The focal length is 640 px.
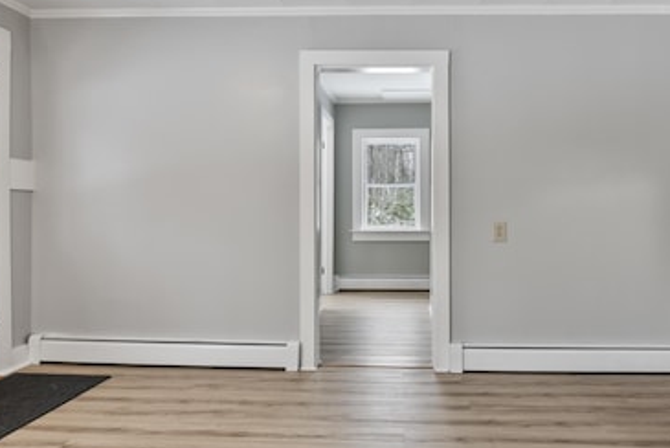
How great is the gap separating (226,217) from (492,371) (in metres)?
1.97

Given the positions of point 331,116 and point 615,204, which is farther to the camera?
point 331,116

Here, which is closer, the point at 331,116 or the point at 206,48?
the point at 206,48

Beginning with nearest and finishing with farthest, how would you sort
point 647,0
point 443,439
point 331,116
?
point 443,439, point 647,0, point 331,116

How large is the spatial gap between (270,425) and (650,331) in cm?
245

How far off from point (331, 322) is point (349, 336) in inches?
28.7

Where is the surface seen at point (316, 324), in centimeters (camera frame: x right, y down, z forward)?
(-11, 65, 417)

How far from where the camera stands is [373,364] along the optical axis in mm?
4233

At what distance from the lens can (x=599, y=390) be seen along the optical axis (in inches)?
140

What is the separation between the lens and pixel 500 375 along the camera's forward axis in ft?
12.9

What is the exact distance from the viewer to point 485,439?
2.82 m

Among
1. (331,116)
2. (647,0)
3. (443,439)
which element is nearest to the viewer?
(443,439)

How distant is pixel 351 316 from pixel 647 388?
308 centimetres

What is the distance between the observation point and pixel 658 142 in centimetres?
386

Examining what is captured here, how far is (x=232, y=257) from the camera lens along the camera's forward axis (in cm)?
421

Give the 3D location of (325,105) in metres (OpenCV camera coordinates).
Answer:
(-0.10, -1.43, 7.72)

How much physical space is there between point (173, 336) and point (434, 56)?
248cm

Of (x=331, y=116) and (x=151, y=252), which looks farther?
(x=331, y=116)

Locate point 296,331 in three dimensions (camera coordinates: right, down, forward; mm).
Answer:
(-240, 692, 4158)

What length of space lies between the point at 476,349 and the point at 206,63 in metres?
2.53

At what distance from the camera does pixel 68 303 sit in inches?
172

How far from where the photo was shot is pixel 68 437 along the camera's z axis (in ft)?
9.79

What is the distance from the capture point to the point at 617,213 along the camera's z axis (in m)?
3.90
